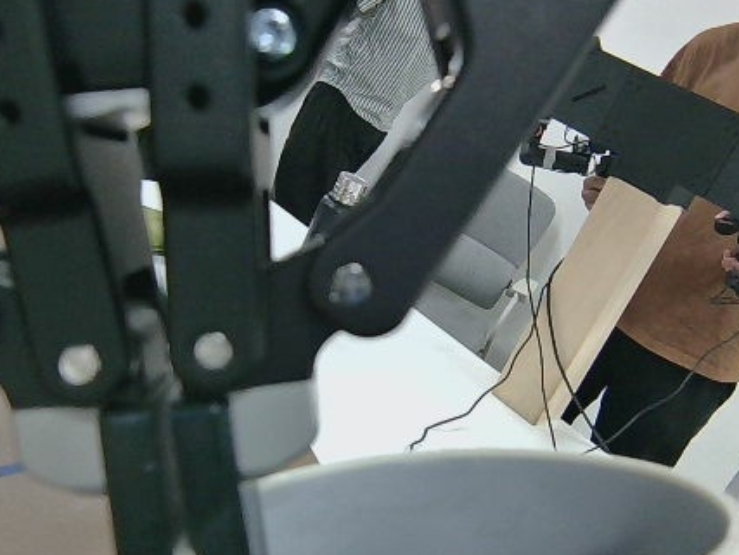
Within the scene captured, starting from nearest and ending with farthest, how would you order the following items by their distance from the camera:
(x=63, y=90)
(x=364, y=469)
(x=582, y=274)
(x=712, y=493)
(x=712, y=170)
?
(x=63, y=90), (x=712, y=493), (x=364, y=469), (x=712, y=170), (x=582, y=274)

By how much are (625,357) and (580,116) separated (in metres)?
0.57

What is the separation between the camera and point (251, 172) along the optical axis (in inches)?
4.33

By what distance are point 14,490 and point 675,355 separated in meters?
1.26

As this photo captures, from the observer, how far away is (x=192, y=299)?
11.4cm

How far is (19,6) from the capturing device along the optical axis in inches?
4.03

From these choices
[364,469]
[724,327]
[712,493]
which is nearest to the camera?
[712,493]

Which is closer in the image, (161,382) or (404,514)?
(161,382)

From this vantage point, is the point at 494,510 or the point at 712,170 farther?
the point at 712,170

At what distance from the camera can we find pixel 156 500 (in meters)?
0.11

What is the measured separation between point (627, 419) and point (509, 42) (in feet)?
5.16

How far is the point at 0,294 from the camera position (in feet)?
0.38

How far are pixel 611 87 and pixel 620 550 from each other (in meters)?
1.12

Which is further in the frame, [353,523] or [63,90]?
[353,523]

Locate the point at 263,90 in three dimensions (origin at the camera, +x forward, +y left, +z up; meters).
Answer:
(0.112, 0.015, 0.026)

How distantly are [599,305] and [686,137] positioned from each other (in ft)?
0.88

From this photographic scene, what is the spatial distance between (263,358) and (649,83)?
114.1 cm

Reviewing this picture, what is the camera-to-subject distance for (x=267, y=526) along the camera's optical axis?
15.0cm

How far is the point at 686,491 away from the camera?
13.4 centimetres

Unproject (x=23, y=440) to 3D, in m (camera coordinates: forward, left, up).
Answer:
(0.119, 0.051, -0.024)

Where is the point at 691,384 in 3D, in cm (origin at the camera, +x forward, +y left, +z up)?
(151.5, -61.9, -20.6)

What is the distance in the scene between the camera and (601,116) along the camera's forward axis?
1186 mm

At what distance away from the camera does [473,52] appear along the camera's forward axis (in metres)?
0.11
